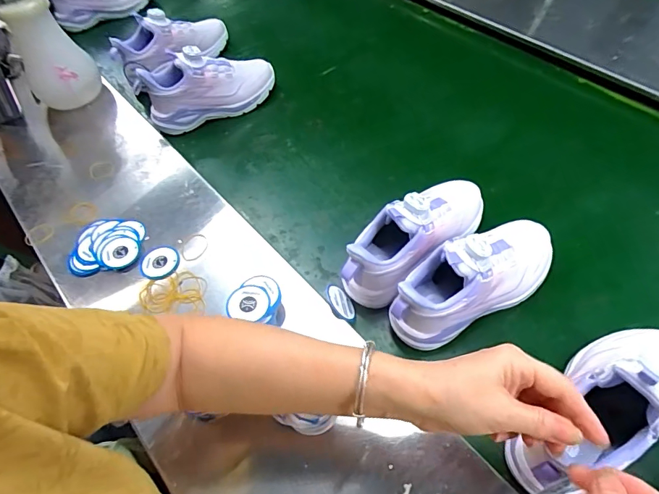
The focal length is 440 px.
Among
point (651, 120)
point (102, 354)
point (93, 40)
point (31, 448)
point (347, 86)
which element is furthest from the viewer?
point (93, 40)

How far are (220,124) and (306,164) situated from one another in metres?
0.182

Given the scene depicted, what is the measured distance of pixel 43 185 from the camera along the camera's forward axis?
638 mm

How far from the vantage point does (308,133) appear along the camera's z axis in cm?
71.9

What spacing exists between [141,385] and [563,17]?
0.871m

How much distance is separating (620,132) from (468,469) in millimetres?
534

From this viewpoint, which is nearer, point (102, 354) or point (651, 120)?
point (102, 354)

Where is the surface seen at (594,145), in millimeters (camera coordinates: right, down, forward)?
(382, -146, 626)

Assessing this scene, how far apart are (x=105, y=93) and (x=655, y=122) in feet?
2.944

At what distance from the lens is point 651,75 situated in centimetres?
67.4

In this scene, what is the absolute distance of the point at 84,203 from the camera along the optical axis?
24.59 inches

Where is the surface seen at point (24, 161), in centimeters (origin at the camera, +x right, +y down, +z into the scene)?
(-46.9, -13.1, 67.1)

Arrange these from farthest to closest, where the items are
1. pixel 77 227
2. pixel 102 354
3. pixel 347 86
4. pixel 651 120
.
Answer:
1. pixel 347 86
2. pixel 651 120
3. pixel 77 227
4. pixel 102 354

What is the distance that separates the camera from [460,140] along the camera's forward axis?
0.667 m

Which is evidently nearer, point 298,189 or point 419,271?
point 419,271

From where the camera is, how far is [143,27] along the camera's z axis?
743 millimetres

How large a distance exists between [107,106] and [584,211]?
763mm

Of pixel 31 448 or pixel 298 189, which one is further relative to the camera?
pixel 298 189

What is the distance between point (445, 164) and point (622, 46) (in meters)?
0.371

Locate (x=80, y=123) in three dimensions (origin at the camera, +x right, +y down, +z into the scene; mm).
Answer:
(-412, -204, 718)

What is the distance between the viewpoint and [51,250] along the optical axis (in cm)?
56.7

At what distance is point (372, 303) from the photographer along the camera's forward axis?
20.21 inches

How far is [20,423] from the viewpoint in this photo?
22.4cm
